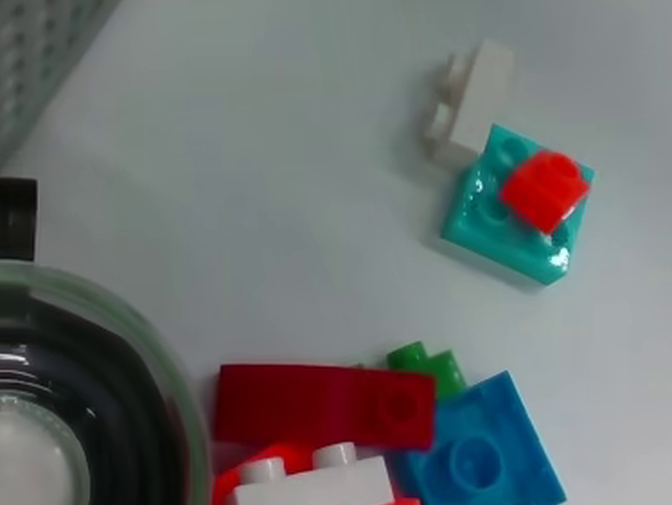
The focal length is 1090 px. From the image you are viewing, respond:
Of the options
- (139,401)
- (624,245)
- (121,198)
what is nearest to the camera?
(139,401)

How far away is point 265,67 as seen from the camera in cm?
27.5

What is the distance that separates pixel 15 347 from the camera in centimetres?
22.5

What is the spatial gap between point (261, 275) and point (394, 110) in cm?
5.8

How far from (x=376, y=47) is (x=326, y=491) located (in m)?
0.12

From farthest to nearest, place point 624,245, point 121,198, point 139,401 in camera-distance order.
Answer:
point 624,245
point 121,198
point 139,401

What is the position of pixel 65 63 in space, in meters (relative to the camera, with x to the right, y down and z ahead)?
(-0.057, -0.040, 0.229)

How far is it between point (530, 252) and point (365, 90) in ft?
0.19

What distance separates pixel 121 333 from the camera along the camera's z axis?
20.3cm

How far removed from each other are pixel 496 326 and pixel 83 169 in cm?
10.8

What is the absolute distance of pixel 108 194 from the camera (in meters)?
0.26

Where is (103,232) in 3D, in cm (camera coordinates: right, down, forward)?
(-5.4, -0.5, 25.3)

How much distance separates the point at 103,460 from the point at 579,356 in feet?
0.40

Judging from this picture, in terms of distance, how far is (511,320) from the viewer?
0.908 feet

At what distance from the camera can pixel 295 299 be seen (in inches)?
10.32

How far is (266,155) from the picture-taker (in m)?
0.27

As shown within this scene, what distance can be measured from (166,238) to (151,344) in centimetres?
6.0

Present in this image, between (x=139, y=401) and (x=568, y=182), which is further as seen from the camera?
(x=568, y=182)

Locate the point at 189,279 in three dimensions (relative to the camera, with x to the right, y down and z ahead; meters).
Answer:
(-0.034, 0.006, 0.256)

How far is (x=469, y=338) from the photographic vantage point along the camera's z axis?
10.72 inches

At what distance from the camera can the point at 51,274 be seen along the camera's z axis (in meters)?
0.20

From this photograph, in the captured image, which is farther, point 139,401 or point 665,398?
point 665,398
